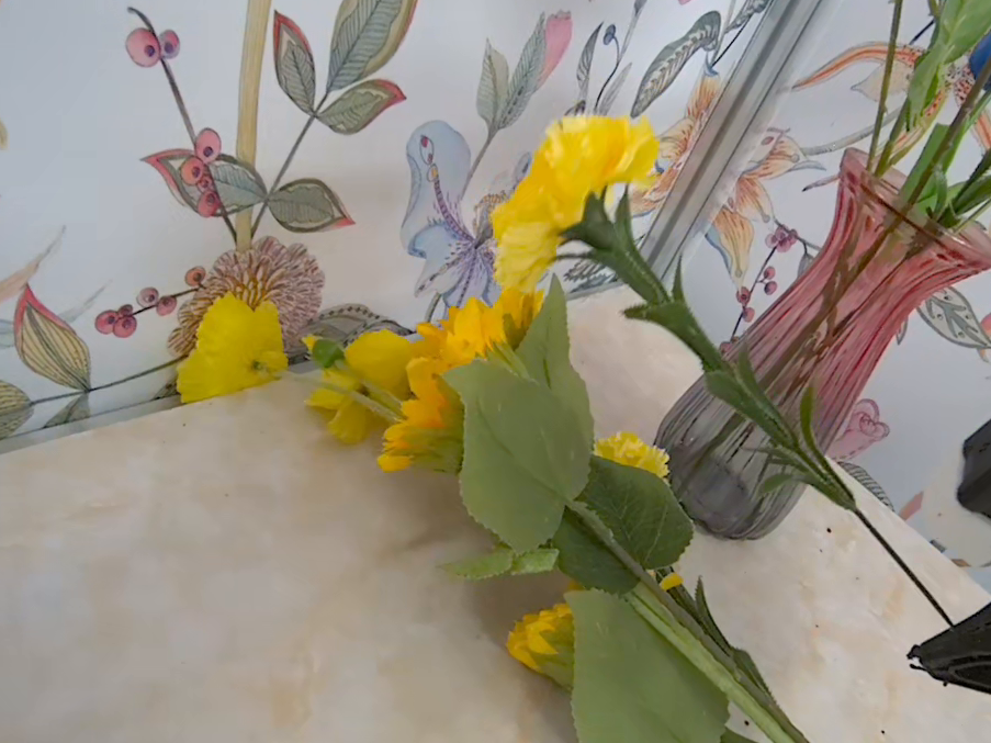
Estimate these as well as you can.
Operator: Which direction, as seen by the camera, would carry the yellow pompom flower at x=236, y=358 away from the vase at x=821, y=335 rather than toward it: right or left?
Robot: Left.
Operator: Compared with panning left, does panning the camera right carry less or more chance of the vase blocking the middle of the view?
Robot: More.
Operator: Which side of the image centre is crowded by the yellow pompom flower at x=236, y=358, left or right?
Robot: Left.
